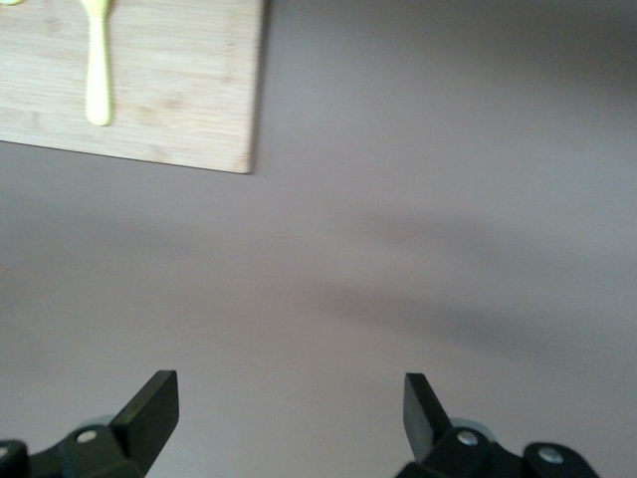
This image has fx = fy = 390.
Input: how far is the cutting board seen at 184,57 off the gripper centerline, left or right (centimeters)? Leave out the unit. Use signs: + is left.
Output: 12.6
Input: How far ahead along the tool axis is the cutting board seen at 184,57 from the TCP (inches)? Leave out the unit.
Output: 10.1
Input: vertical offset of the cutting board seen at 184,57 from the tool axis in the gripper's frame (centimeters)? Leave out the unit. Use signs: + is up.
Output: 21.9
